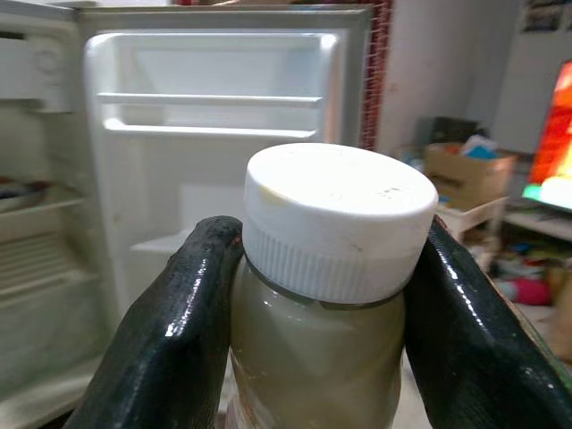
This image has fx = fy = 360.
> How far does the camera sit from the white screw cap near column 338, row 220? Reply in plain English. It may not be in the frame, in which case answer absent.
The distance between the lens and the white screw cap near column 338, row 220 is 5.7 centimetres.
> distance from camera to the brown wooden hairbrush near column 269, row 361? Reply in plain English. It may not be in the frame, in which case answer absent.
absent
